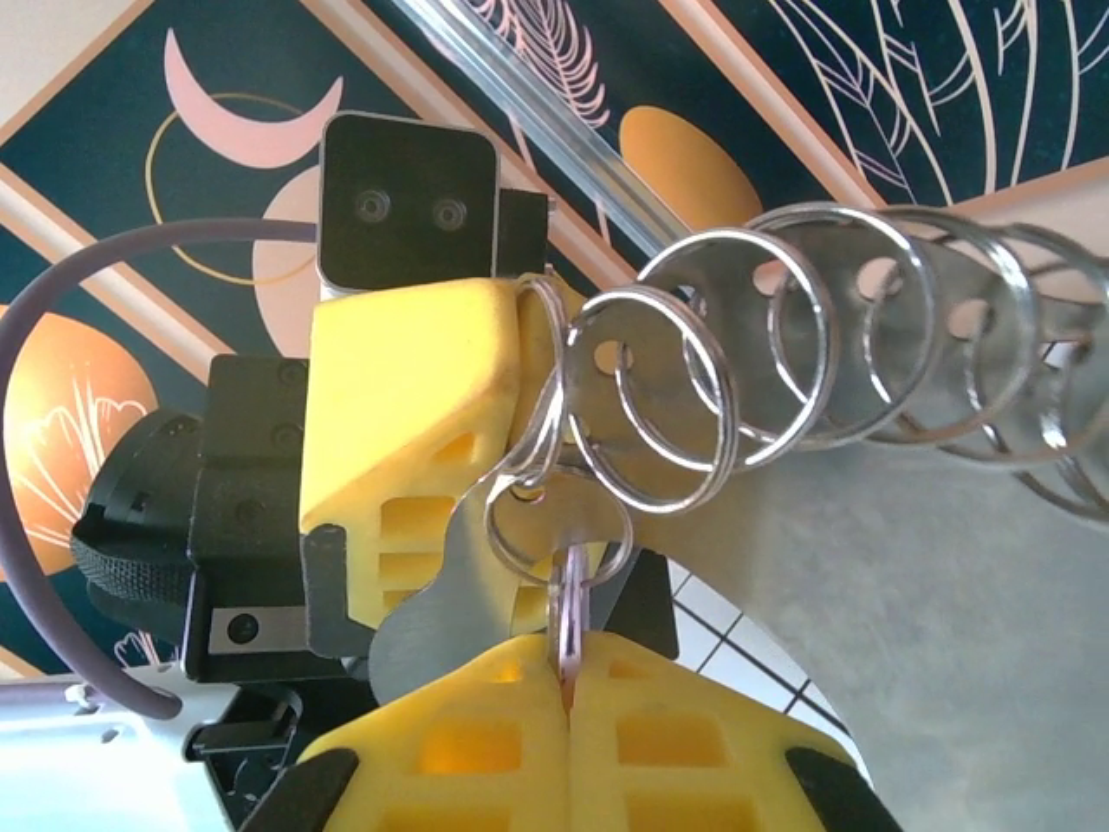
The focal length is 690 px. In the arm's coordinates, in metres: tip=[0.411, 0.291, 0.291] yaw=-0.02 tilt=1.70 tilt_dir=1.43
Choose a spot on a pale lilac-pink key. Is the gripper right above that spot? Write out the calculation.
Pale lilac-pink key: pixel (567, 607)
Spot straight below the gripper: (569, 675)
Offset right in the image ≈ 0.007 m
Offset up in the image ≈ -0.001 m
Image right, in the arm's axes = (cos(yaw), sin(yaw)) = (cos(-0.02), sin(-0.02)) = (1.000, -0.020)
Image up, in the arm's axes = (-sin(yaw), cos(yaw)) = (0.020, 1.000)
Move = offset right * image right + offset up * image up = 0.007 * (1.000, -0.020) + (-0.001) * (0.020, 1.000) = (0.007, -0.001) m
Goal = tip + move = (0.411, 0.291) + (0.007, -0.001) = (0.418, 0.290) m
Length of the move = sqrt(0.007^2 + (-0.001)^2) = 0.007 m
Lined up (within 0.02 m)? 0.007 < 0.02, so yes
